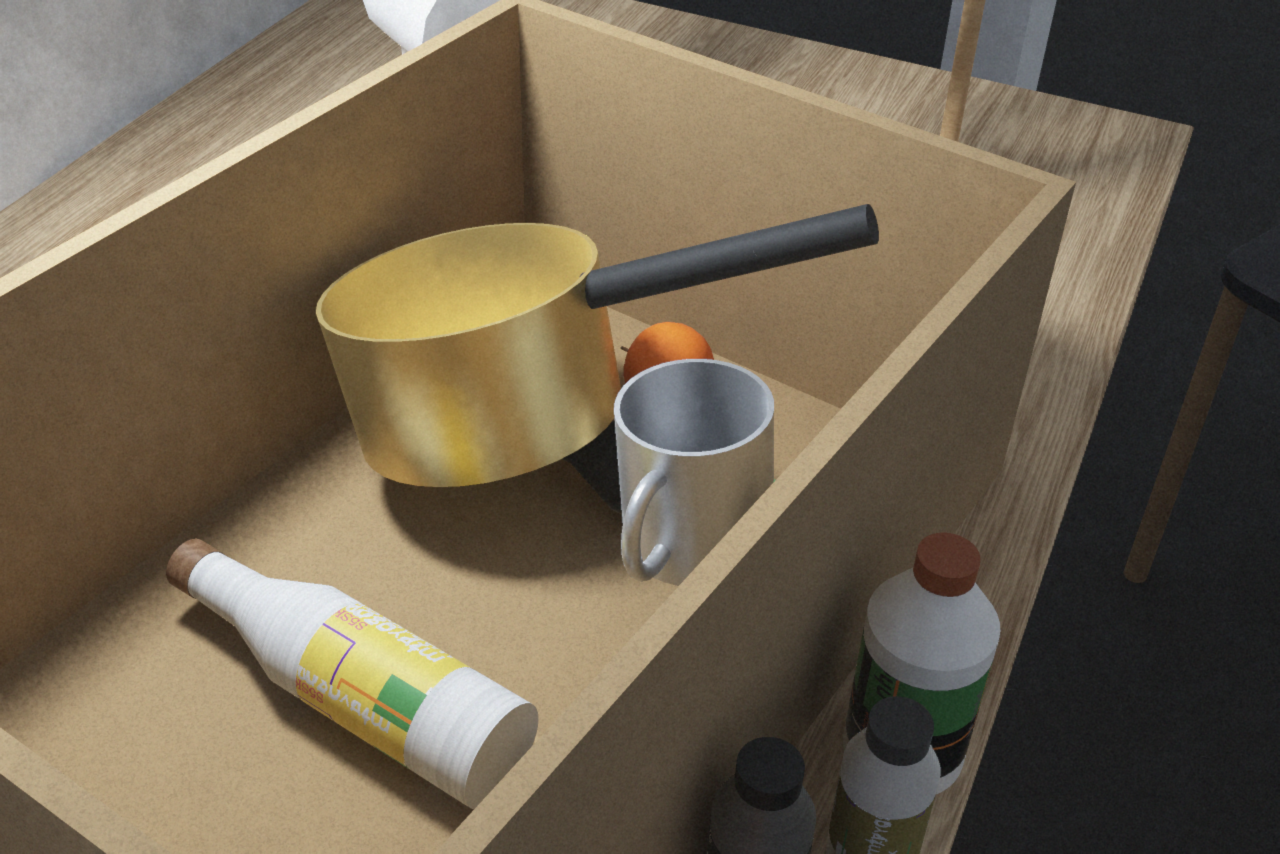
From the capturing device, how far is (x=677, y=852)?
0.687 m

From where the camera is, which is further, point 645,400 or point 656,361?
point 656,361

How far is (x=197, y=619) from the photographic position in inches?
33.42

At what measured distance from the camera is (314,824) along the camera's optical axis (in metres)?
0.748

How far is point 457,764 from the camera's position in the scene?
72.3cm

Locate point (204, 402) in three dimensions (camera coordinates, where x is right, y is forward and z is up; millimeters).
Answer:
(-259, 872, 15)

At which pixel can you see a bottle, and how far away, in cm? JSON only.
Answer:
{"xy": [763, 803], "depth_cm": 63.7}

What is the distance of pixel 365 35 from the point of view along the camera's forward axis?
141.1cm

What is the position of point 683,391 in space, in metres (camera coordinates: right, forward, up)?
(0.024, 0.814, 0.020)

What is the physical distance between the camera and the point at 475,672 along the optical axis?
2.493 feet

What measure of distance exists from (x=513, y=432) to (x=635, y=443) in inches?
4.15

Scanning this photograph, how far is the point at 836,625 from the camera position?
30.22 inches

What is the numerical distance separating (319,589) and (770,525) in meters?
0.294

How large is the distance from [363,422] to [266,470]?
0.123 metres

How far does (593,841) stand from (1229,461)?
160.5cm

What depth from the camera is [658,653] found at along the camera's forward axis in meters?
0.559

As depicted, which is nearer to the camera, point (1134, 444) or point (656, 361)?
point (656, 361)

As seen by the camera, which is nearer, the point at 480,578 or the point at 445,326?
the point at 480,578
